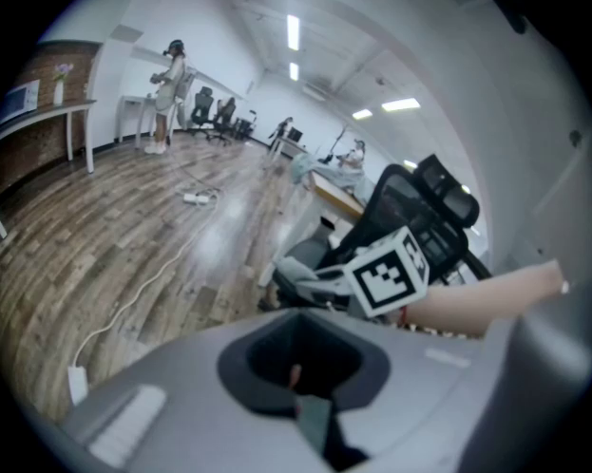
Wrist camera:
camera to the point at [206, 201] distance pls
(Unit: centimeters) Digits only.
121.3
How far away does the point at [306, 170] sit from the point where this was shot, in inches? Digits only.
29.3
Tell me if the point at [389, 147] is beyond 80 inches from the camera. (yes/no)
yes
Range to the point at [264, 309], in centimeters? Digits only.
77.9
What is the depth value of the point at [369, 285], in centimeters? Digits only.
13.3
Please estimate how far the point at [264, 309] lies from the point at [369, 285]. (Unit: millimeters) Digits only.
795
